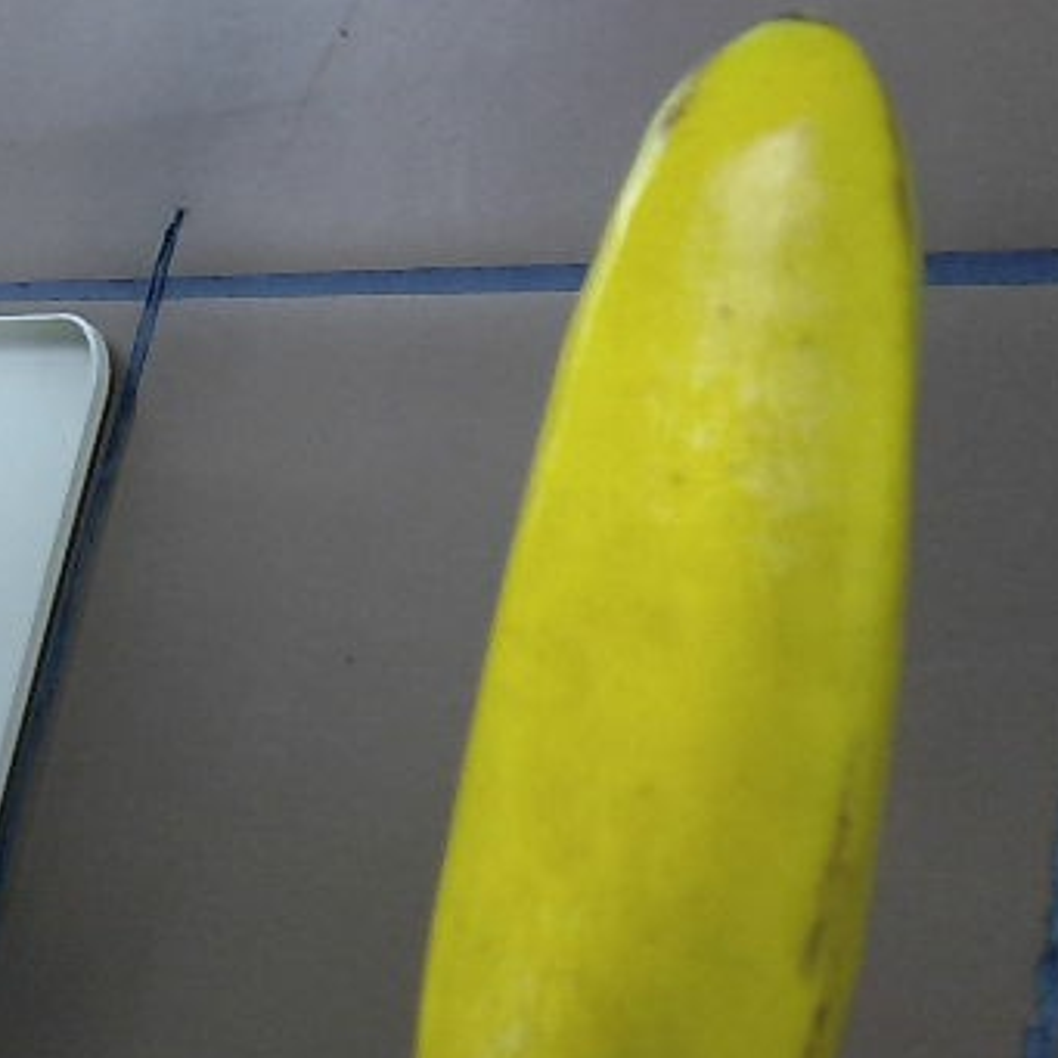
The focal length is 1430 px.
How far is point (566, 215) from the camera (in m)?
0.492
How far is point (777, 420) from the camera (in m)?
0.128
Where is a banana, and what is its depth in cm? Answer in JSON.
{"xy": [656, 888], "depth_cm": 11.8}
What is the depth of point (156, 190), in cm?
64.2
